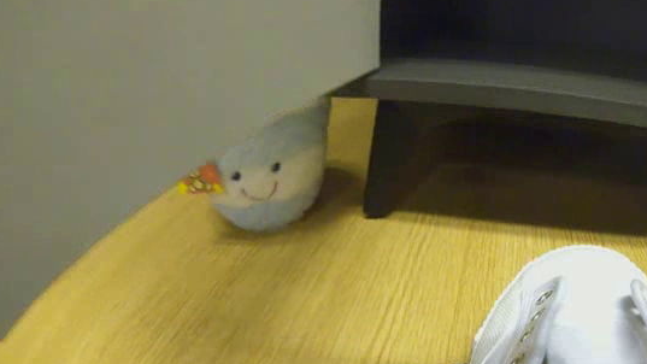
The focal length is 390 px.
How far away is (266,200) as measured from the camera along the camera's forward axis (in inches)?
11.50

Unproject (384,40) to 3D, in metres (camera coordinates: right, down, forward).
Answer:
(0.038, -0.119, 0.268)

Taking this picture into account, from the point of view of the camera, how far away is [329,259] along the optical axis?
0.271 meters

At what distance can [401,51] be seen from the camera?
1.014 ft

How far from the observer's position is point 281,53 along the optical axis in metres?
0.166

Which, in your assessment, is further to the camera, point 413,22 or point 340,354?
point 413,22

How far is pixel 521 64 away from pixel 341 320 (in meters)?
0.235

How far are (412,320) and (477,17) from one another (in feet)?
1.293

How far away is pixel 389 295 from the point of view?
0.750 feet

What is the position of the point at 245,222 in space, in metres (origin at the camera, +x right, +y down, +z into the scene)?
(-0.065, 0.035, 0.307)

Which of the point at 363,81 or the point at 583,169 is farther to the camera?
the point at 583,169

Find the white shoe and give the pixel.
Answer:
(590,351)

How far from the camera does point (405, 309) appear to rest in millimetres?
217

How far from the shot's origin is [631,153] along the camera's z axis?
13.08 inches

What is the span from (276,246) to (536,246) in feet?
0.641

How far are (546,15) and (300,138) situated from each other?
1.097 feet

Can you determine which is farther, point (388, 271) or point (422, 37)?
point (422, 37)

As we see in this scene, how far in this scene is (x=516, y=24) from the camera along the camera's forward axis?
383mm
